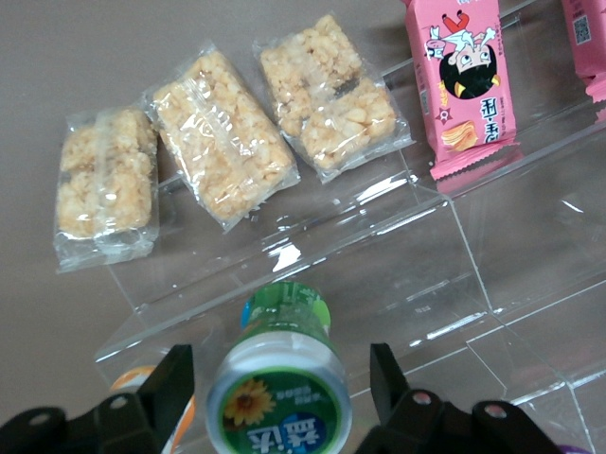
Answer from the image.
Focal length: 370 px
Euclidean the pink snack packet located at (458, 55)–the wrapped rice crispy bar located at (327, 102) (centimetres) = 8.2
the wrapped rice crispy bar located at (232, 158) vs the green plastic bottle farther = wrapped rice crispy bar
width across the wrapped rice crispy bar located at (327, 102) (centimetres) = 6.7
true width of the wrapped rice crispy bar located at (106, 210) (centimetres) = 6.5
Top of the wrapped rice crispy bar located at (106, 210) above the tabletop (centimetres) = 5.9
